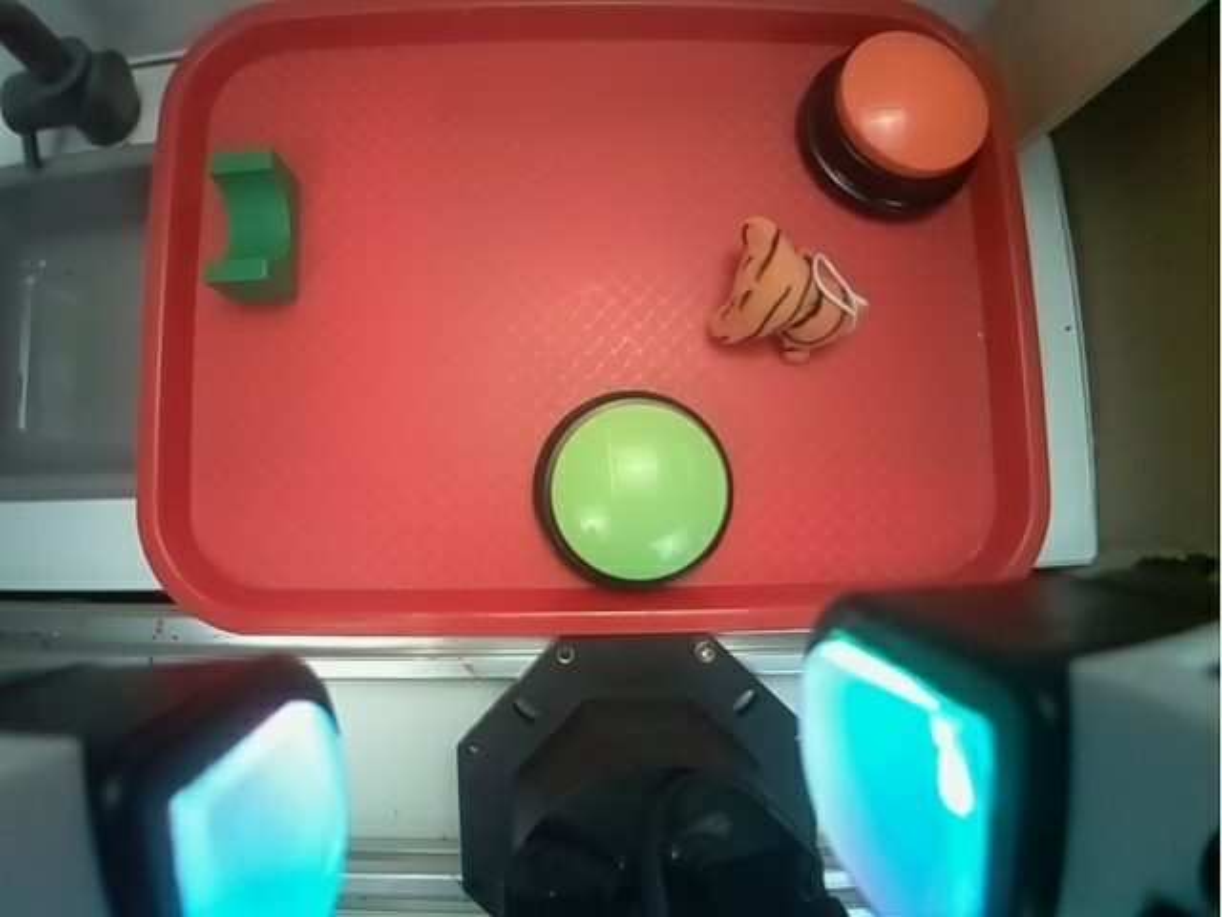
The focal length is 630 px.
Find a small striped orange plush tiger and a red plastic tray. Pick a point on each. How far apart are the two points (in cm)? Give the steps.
Small striped orange plush tiger: at (783, 293), depth ≈ 25.2 cm
Red plastic tray: at (191, 554), depth ≈ 27.8 cm
Difference in the image plane ≈ 28.1 cm
Depth difference = 27.8 - 25.2 = 2.6 cm
Distance = √(difference in the image plane² + depth difference²) = √(28.1² + 2.6²) = 28.2 cm
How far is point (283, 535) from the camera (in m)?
0.28
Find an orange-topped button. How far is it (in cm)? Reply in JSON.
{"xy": [915, 106], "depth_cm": 26.9}
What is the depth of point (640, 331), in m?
0.29
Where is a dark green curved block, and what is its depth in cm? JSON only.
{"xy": [256, 226], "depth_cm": 28.2}
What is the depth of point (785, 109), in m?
0.30
